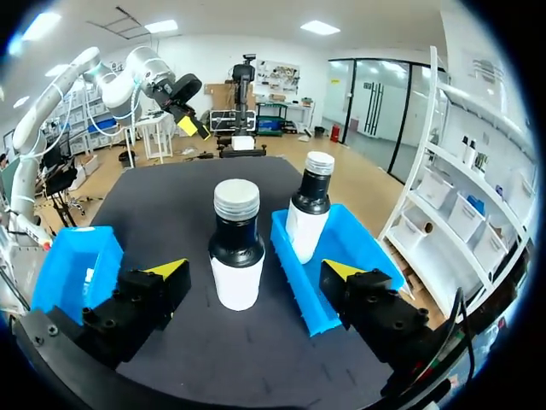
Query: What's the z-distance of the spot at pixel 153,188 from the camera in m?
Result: 0.49 meters
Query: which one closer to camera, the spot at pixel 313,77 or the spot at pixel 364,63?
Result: the spot at pixel 364,63
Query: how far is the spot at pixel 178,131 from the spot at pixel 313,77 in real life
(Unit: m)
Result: 3.65 meters
